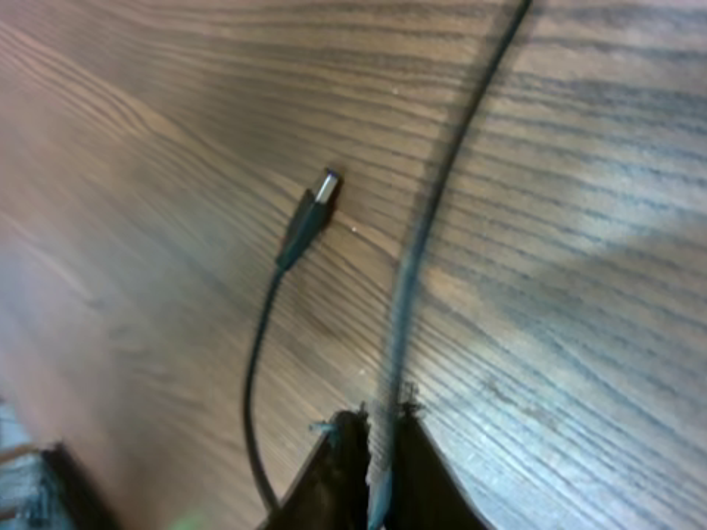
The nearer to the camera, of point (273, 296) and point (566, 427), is point (566, 427).
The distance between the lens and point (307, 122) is 210mm.
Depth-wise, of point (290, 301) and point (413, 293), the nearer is point (413, 293).
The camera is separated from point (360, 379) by 220mm.
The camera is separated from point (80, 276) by 385mm.
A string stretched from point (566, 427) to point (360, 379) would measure 92mm.
